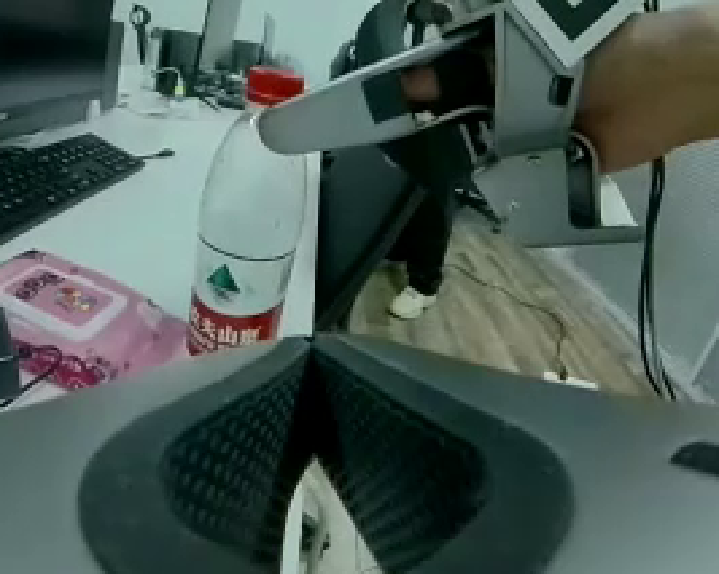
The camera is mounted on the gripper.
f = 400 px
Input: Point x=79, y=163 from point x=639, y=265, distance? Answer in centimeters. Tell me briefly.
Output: The distance is about 235.3 cm.
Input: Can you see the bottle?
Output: yes
